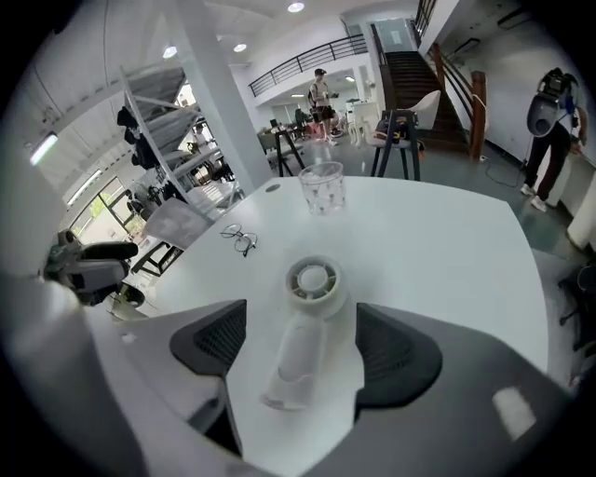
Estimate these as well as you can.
Tell me the distance from the viewpoint to the surface at (x=290, y=139).
About 1112 mm
The surface at (x=220, y=158) vs the surface at (x=206, y=225): how much deeper into the scene is the first?
About 1234 mm
The surface at (x=265, y=317) — depth?
About 171 mm
What's the distance from my viewpoint to the surface at (x=260, y=199)?
About 455 mm
Say the depth of the surface at (x=349, y=217).
About 266 mm
Quick one: depth of the surface at (x=216, y=283)?
About 239 mm
How far off is the surface at (x=290, y=139) from the surface at (x=265, y=317)?
About 1346 mm
Find the real distance, not the image one, between the surface at (x=349, y=217) and the surface at (x=220, y=158).
About 2688 mm
